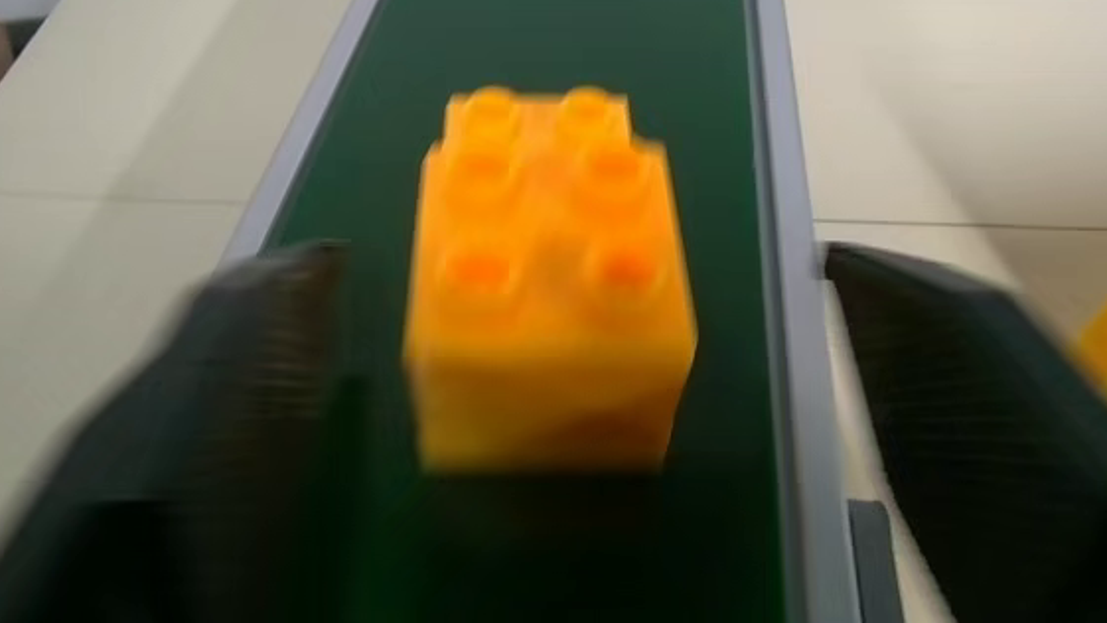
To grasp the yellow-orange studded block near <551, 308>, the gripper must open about three centimetres.
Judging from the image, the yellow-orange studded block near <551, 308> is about five centimetres long.
